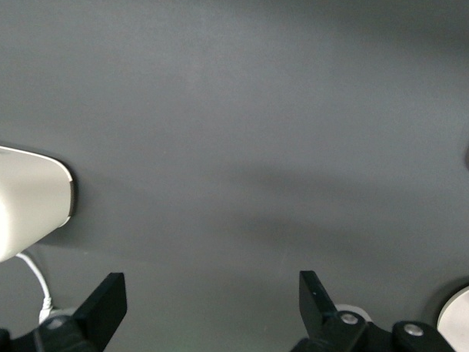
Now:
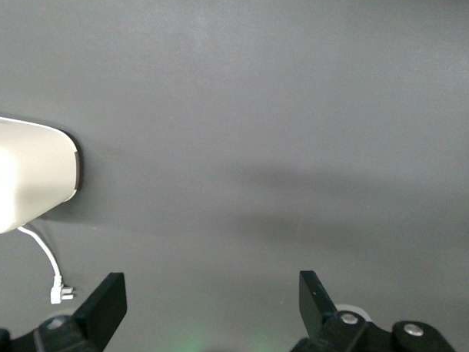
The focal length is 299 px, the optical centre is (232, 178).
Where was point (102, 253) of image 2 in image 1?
[92, 277]
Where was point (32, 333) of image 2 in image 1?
on the gripper
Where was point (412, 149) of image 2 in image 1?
[389, 188]
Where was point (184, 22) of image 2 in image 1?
[178, 65]
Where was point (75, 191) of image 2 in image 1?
[69, 217]
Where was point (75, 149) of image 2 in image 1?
[70, 178]
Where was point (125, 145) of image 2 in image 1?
[119, 176]
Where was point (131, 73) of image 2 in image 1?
[126, 109]
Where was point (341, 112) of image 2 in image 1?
[323, 151]
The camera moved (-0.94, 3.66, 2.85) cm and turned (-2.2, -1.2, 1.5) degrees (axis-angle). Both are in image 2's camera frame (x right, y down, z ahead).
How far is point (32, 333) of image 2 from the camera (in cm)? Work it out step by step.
Match in image 1: it moves with the camera, so can't triangulate
Depth ~ 10.8 cm
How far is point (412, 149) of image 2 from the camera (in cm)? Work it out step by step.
Match in image 1: (389, 188)
Lens distortion: small
Corrected for the turn = (389, 188) rotated by (2.2, 1.2, -1.5) degrees = (397, 172)
Shift in y = 172 - 149 = 23 px
Pixels from centre = 172 - 178 = -6 px
Depth = (focal length * move down - pixels from centre * move ahead) / shift = (299 * 3.66 - (-6) * 2.85) / 23 = (1094.34 - (-17.1)) / 23 = 1111.44 / 23 = 48.3 cm
